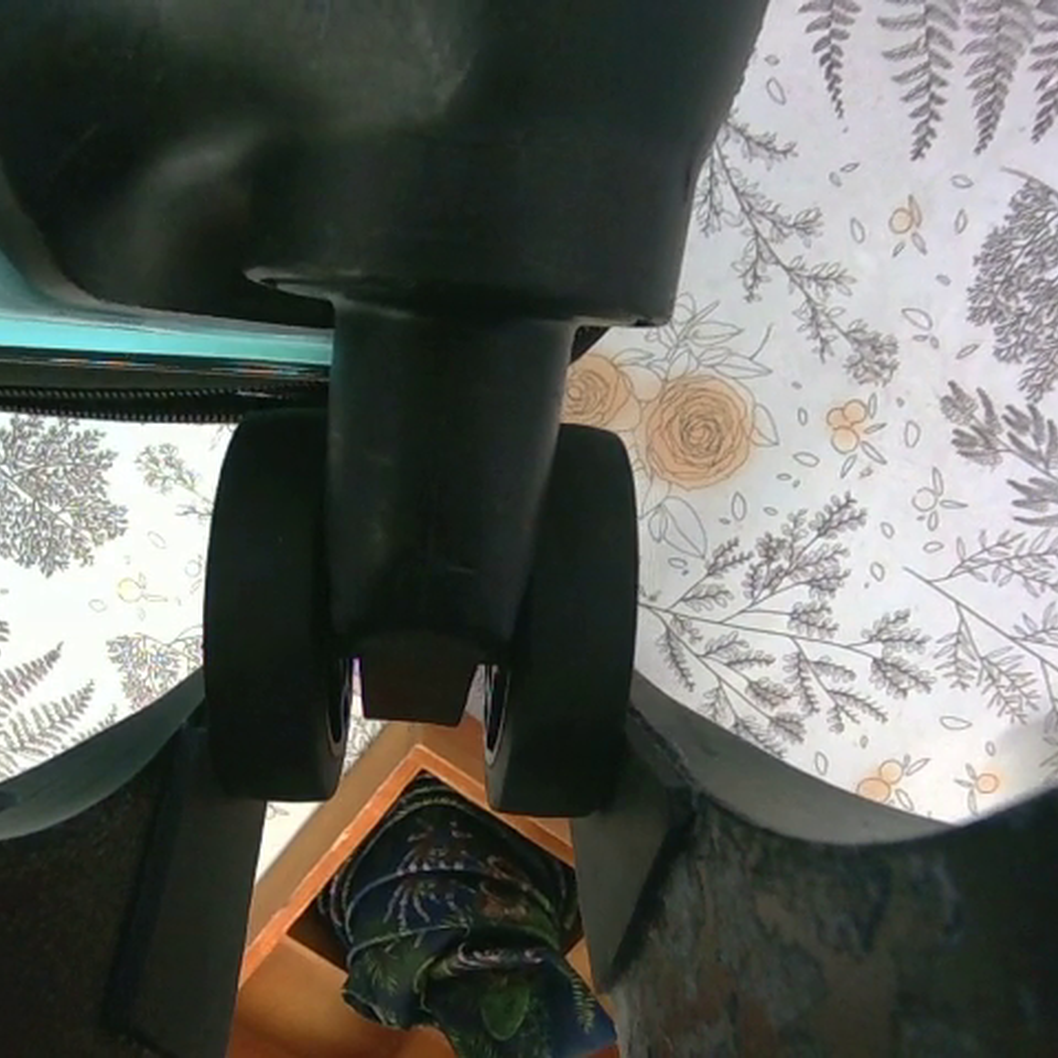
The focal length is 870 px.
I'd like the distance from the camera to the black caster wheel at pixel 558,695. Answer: It's roughly 10.2 cm from the lens.
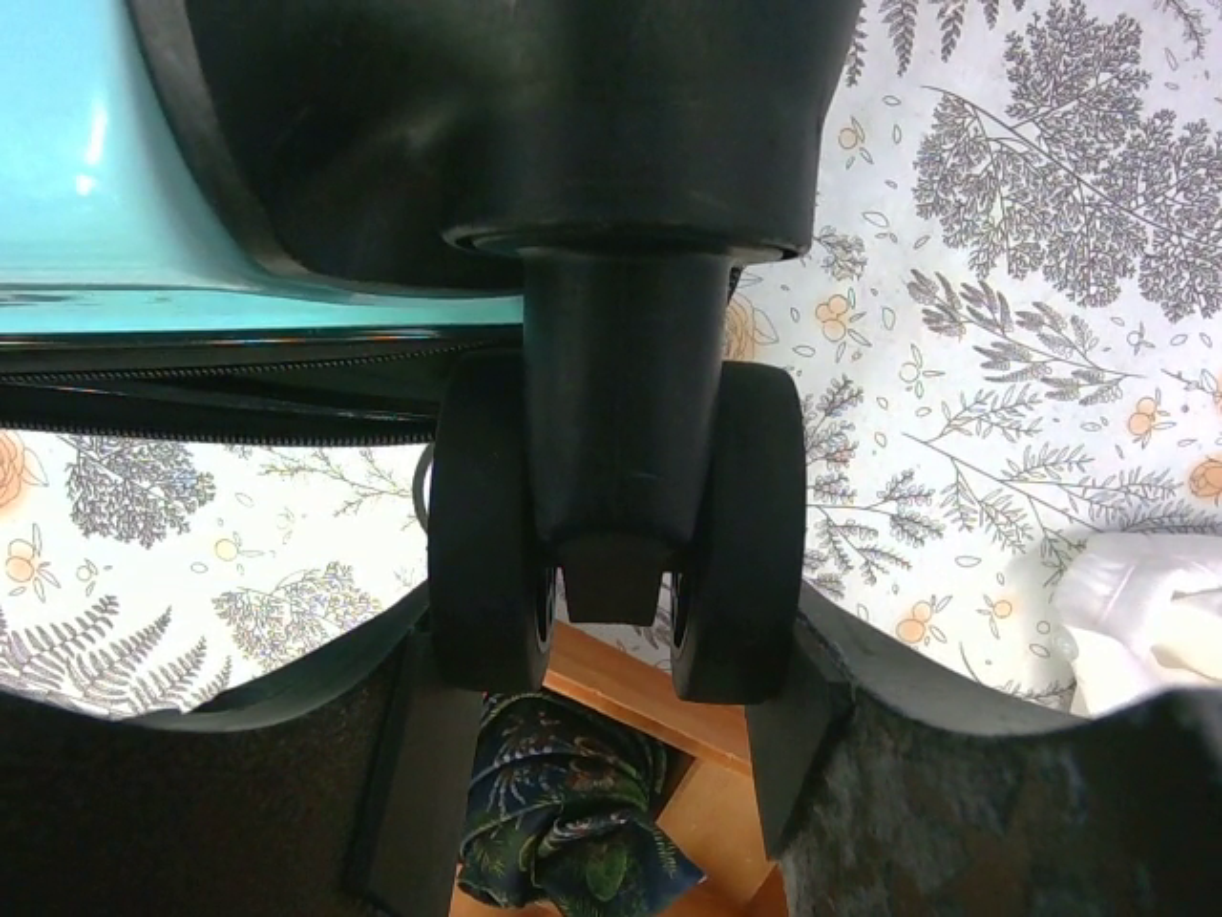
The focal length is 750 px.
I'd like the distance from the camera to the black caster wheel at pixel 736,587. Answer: It's roughly 10.1 cm from the lens.
